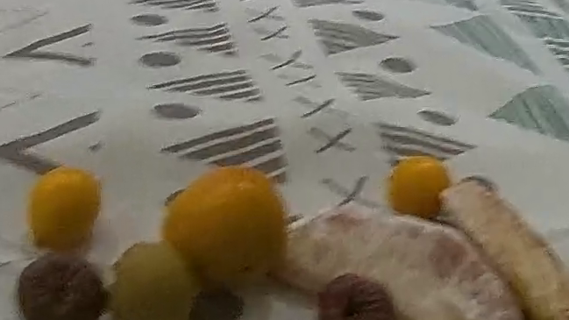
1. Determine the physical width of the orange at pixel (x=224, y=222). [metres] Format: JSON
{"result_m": 0.035}
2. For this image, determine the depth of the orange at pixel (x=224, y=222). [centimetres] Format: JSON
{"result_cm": 18.6}
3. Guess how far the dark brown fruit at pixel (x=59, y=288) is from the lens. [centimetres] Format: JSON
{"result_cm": 16.5}
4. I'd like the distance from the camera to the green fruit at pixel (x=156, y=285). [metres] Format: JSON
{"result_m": 0.174}
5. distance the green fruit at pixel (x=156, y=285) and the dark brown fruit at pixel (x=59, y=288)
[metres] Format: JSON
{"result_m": 0.027}
